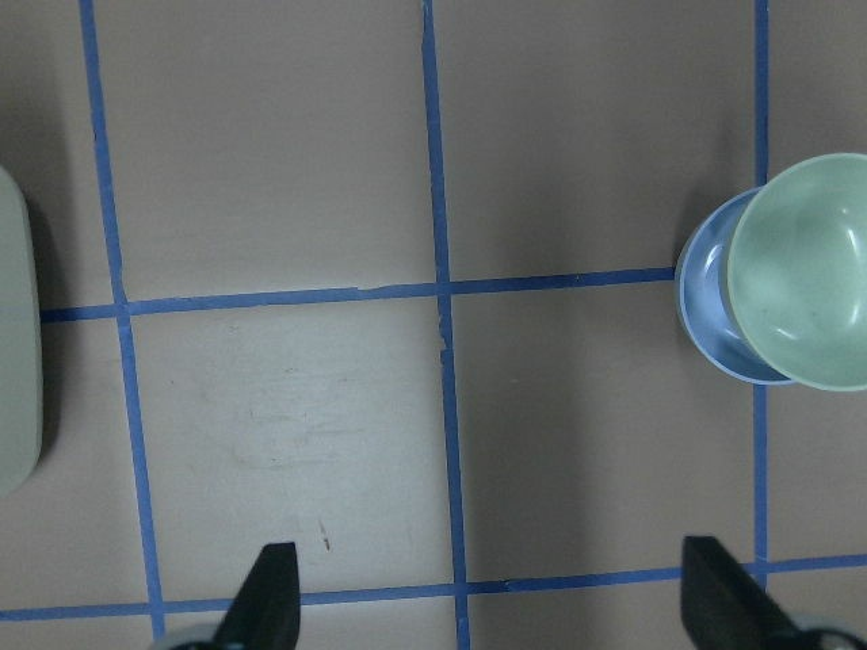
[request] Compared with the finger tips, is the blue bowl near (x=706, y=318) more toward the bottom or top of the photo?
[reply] top
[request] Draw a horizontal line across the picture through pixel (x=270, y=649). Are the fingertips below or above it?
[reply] above
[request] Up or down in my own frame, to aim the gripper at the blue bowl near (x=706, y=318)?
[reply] up
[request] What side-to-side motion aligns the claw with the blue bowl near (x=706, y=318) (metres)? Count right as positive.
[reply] 0.177
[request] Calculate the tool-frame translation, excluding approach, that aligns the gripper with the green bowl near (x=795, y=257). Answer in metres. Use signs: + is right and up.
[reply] [0.246, 0.074]
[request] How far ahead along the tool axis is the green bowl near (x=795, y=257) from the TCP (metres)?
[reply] 0.309
